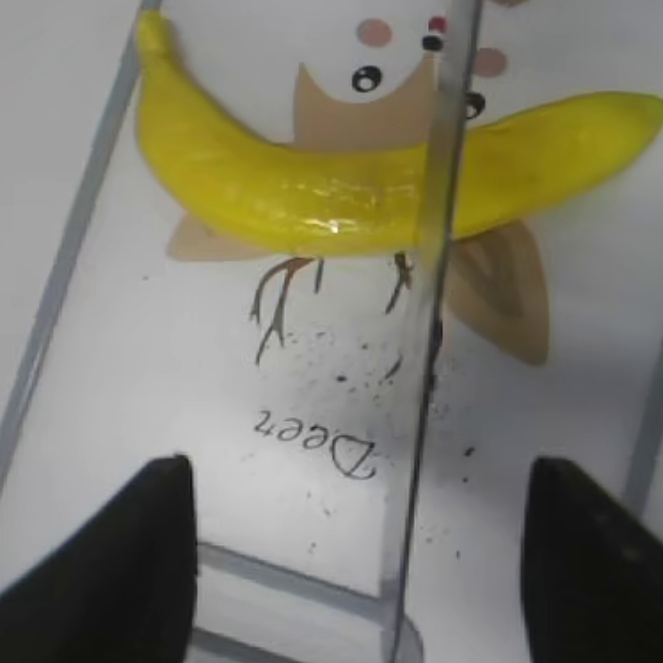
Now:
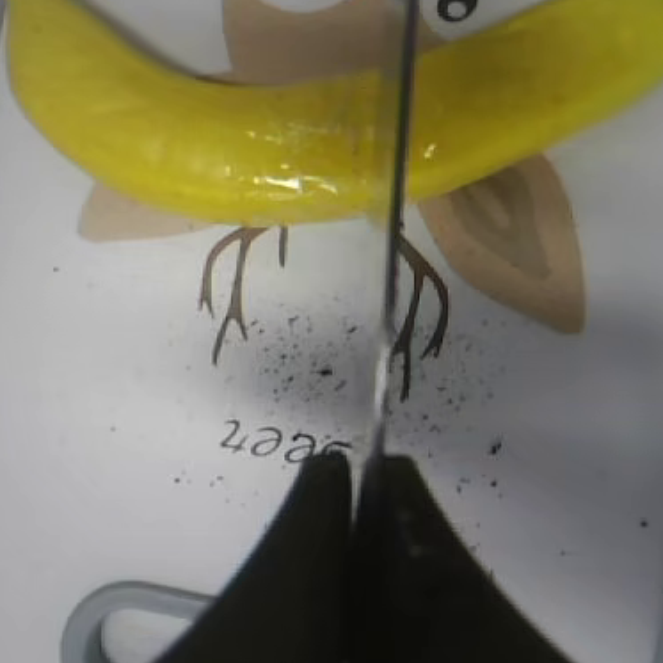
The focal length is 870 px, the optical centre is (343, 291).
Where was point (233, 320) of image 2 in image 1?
[274, 331]
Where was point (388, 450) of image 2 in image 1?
[385, 444]
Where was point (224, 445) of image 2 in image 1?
[257, 429]
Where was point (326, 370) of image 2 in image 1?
[341, 377]
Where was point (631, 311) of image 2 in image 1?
[586, 353]
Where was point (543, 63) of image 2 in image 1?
[522, 153]
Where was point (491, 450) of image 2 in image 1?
[465, 453]
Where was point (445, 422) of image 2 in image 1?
[432, 426]
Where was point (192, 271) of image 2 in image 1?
[248, 289]
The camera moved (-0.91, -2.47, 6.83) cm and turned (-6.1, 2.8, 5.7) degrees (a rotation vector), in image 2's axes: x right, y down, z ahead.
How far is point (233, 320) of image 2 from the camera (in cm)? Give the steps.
Match in image 1: (274, 331)
Lens distortion: small
With the camera's turn undone = (274, 331) rotated by (6.1, -2.8, -5.7) degrees = (231, 247)
Shift in y = 247 - 320 = -73 px
Pixels from centre = 247 - 291 = -44 px
Depth = (focal length * move down - pixels from centre * move ahead) / shift = (870 * (-2.47) - (-44) * 6.83) / (-73) = (-2148.9 - (-300.52)) / (-73) = -1848.38 / (-73) = 25.3 cm
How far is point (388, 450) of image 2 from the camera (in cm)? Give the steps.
Match in image 1: (385, 444)
Lens distortion: small
With the camera's turn undone = (385, 444) rotated by (6.1, -2.8, -5.7) degrees = (352, 347)
Shift in y = 347 - 450 = -103 px
Pixels from centre = 347 - 291 = 56 px
Depth = (focal length * move down - pixels from centre * move ahead) / shift = (870 * (-2.47) - 56 * 6.83) / (-103) = (-2148.9 - 382.48) / (-103) = -2531.38 / (-103) = 24.6 cm
